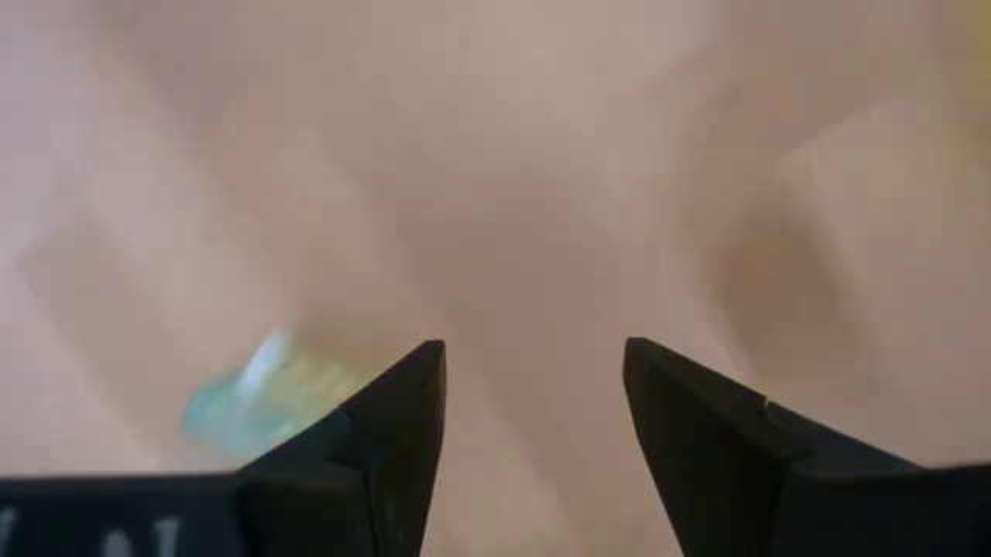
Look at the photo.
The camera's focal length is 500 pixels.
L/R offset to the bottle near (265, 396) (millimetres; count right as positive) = -103
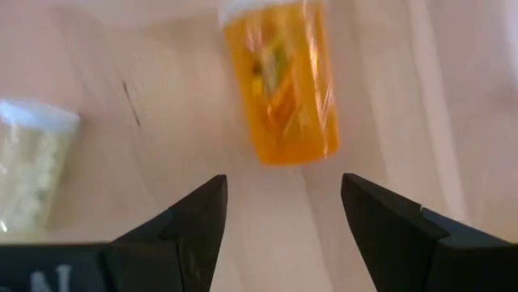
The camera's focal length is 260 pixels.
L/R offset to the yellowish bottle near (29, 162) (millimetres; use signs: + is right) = -113
